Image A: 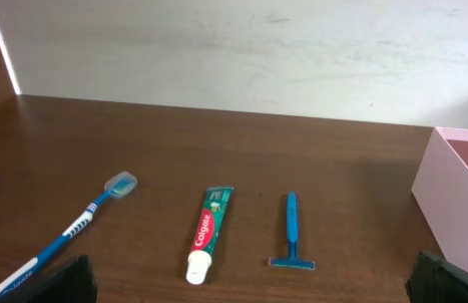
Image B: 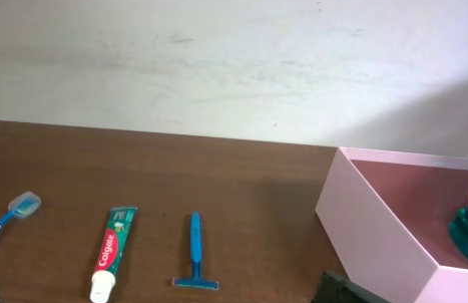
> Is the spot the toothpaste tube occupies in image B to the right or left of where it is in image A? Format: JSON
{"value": "left"}
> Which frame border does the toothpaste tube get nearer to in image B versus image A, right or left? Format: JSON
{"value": "left"}
